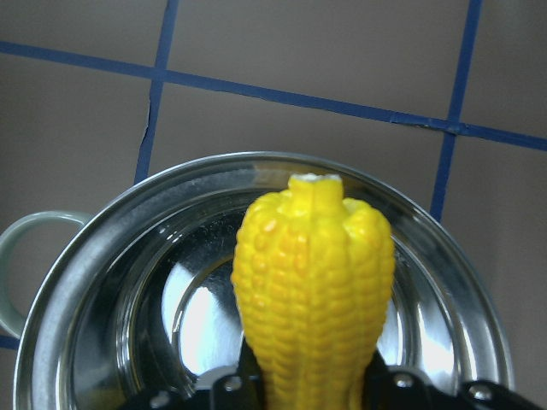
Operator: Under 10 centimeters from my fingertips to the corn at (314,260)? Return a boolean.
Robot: true
